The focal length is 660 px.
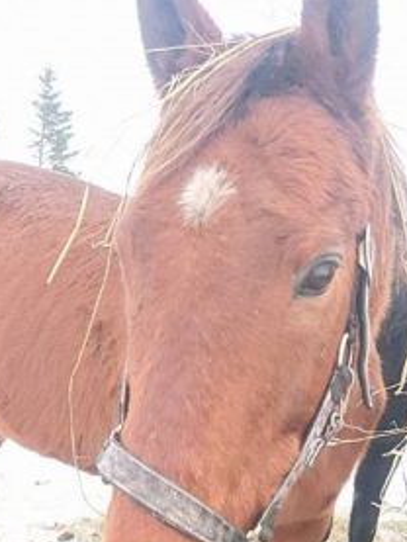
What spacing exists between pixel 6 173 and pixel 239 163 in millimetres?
2421

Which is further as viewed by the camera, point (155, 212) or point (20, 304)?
point (20, 304)

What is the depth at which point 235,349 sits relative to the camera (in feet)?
3.68

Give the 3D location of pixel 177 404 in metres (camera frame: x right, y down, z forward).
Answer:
(-0.05, 0.22, 1.09)

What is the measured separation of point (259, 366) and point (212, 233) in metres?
0.25

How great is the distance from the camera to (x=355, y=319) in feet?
4.52

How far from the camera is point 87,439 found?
8.04 feet

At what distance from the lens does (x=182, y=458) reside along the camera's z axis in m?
1.06

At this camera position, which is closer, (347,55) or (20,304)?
(347,55)

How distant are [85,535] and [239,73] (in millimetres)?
3731

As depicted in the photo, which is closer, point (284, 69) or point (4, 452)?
point (284, 69)

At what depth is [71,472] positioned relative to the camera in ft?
18.6

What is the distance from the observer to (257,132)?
53.0 inches

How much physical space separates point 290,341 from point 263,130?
43cm

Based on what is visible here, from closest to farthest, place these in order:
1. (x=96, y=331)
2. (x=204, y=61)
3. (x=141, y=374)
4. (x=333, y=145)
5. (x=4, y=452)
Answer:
1. (x=141, y=374)
2. (x=333, y=145)
3. (x=204, y=61)
4. (x=96, y=331)
5. (x=4, y=452)

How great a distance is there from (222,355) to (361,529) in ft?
8.97

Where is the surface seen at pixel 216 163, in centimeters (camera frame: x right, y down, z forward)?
(2, -20, 129)

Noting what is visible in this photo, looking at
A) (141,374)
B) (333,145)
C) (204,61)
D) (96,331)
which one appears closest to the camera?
(141,374)

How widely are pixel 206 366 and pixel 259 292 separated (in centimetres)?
16

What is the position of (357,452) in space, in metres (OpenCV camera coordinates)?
(0.49, 0.57, 2.01)

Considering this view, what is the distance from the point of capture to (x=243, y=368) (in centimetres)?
112

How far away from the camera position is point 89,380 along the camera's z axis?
243cm

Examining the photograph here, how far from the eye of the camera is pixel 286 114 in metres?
1.40
